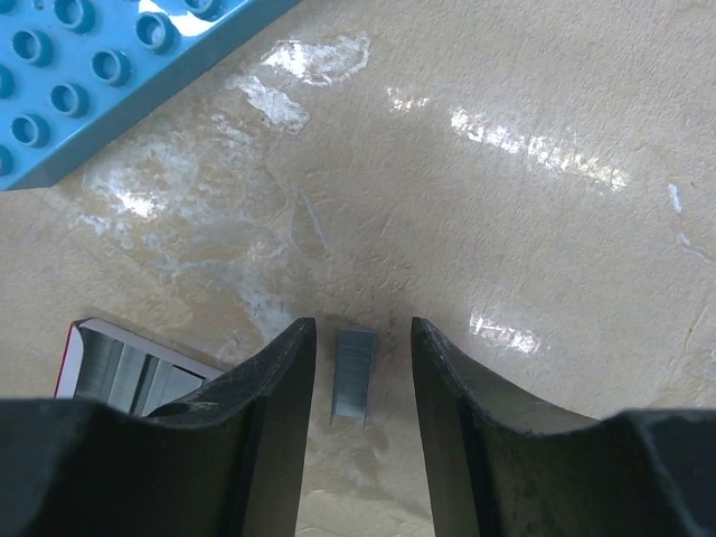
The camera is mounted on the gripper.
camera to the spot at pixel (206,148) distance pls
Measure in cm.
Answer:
Maybe 14.4 cm.
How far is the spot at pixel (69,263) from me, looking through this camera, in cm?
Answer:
I'd say 15.9 cm.
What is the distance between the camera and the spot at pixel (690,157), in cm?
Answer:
13.3 cm or so.
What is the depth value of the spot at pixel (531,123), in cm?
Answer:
The depth is 13.4 cm.
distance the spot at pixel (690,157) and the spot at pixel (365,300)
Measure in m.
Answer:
I get 0.111 m.
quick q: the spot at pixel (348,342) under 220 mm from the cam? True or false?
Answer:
True
